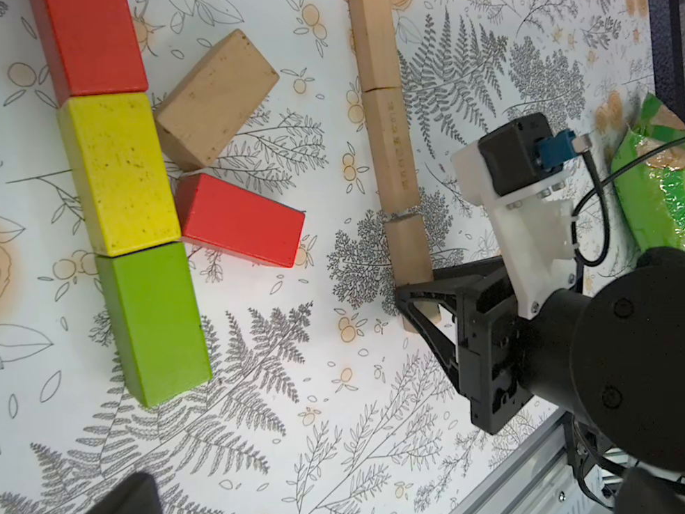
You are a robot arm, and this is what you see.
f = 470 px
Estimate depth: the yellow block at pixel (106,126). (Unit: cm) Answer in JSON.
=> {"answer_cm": 18.5}
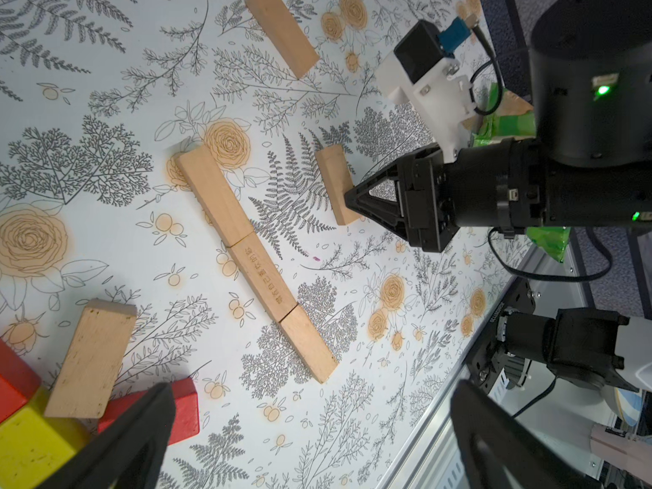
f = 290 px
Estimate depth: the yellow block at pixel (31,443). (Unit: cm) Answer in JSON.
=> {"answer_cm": 15.6}
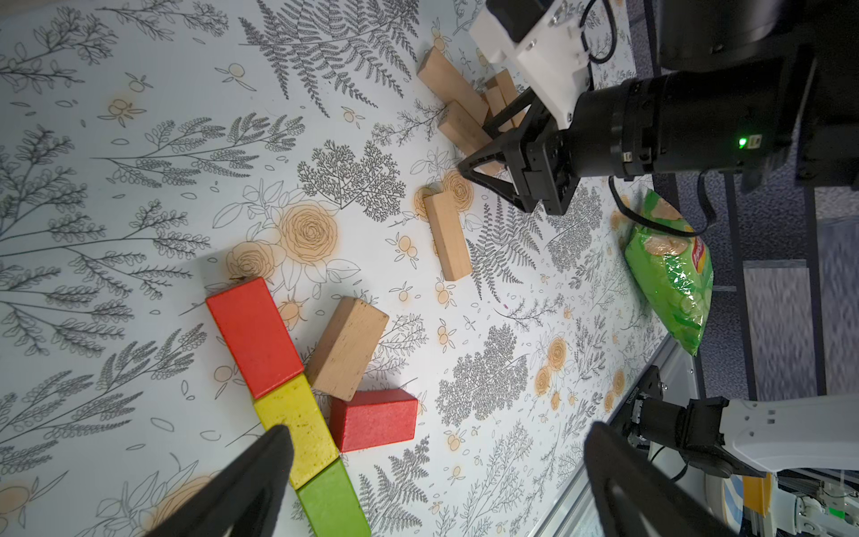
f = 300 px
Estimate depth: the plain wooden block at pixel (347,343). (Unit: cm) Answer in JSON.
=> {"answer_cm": 20.0}
